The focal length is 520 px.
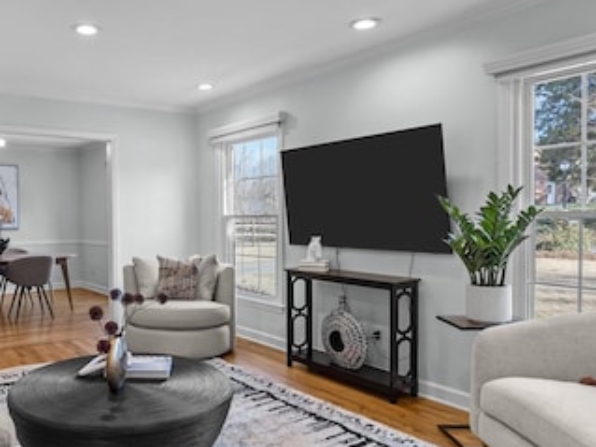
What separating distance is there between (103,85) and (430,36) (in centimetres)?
266

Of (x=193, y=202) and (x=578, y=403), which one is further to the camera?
(x=193, y=202)

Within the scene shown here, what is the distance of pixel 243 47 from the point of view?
3766 mm

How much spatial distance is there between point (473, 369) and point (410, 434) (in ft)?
2.07

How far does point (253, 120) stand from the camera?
4814 millimetres

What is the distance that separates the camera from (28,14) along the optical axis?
9.15 feet

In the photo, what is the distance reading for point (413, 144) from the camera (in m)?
3.68

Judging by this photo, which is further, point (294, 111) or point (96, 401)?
point (294, 111)

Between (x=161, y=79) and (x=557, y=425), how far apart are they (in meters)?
3.68

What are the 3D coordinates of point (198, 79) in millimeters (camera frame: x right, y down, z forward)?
(-888, -1254, 4479)

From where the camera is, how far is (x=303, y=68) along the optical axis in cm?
437

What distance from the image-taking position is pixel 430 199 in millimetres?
3631

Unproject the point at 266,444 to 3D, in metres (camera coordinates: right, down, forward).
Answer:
(-0.18, 1.13, 2.66)

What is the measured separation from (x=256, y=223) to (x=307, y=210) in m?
0.80

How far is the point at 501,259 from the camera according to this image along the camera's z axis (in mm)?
3008

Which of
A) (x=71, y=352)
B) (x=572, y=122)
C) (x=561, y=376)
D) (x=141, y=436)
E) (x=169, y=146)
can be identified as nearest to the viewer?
(x=141, y=436)

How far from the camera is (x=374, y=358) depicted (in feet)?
13.1

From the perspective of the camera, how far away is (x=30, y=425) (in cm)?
187

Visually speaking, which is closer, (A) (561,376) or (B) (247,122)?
(A) (561,376)

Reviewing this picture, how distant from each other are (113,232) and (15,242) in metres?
3.55

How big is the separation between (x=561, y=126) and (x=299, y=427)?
2.21 m

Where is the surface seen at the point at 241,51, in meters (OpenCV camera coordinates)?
(-0.44, -1.26, 3.85)

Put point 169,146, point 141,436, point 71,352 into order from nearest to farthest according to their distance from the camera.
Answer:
1. point 141,436
2. point 71,352
3. point 169,146
